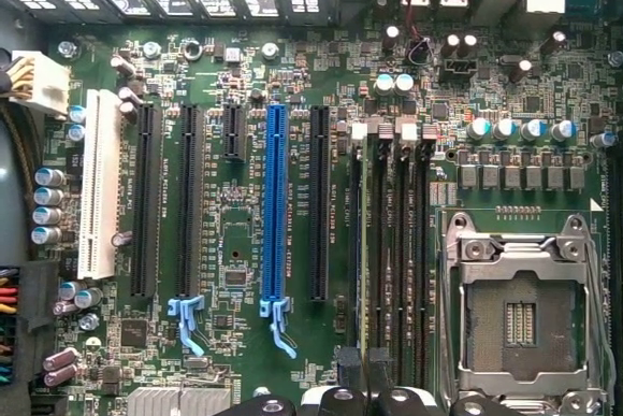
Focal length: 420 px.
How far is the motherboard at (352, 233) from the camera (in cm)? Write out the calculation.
Physical size: about 27.1 cm
Opposite edges: (35, 237), (607, 230)
Size in pixels = sqrt((607 - 35)^2 + (237 - 230)^2) = 572 px
Depth = focal length * physical size / size in pixels = 420 * 27.1 / 572 = 19.9 cm
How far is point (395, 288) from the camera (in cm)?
20.0
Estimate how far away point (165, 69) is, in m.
0.207
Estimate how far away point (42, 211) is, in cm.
19.5
